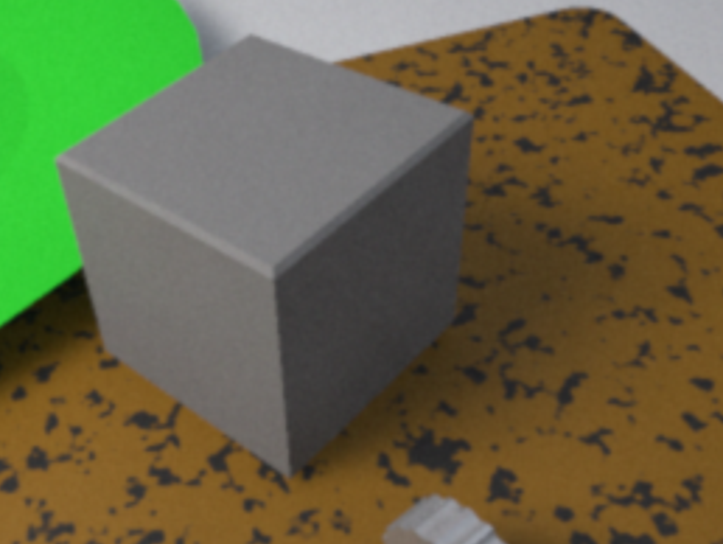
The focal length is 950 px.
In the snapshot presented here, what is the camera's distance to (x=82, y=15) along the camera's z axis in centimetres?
31.2

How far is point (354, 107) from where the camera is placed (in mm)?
185

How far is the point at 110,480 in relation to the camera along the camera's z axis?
0.19 meters

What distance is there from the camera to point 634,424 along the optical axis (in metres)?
0.20

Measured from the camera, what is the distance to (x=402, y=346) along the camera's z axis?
0.669 ft

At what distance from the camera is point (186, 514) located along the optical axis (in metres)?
0.18

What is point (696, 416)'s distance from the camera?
0.20 meters

